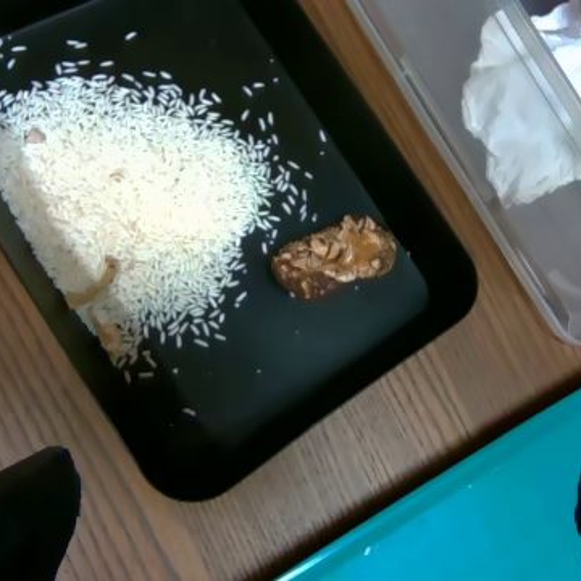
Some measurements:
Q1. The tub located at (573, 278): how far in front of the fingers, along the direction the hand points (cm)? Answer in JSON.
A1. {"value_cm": 19.9}

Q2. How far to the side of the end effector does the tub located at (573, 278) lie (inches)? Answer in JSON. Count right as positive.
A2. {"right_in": 5.4}

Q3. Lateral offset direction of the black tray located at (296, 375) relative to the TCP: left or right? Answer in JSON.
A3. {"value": "left"}

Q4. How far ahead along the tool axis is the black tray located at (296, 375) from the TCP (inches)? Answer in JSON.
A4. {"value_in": 6.3}

